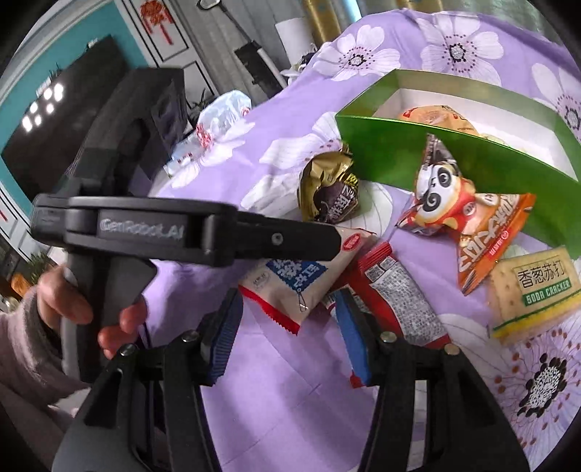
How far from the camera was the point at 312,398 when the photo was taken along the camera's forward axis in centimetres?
10.7

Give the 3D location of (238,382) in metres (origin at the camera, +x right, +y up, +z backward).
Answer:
(-0.037, -0.099, -0.125)

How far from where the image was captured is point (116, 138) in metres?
0.070

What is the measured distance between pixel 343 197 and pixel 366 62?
54.9 centimetres

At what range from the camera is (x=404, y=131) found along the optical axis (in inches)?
5.50

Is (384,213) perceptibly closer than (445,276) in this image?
No

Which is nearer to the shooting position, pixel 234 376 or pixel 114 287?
pixel 114 287

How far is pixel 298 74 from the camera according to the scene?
56.9 cm

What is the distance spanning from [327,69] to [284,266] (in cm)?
57.3

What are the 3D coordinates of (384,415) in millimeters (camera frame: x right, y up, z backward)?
(24, -47, -41)

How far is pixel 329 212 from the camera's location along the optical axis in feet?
0.579

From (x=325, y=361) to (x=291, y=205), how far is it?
0.151m

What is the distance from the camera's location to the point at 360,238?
0.151 meters

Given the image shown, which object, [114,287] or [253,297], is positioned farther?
[253,297]

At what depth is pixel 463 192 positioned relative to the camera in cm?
9.9

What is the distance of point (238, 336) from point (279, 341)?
1.29 inches

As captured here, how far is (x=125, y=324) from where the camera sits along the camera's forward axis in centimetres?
9.4

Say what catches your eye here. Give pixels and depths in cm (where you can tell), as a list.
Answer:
- red packet (392, 291): 12.5 cm
- plastic bag (222, 113): 70.6 cm
- soda cracker pack (534, 298)
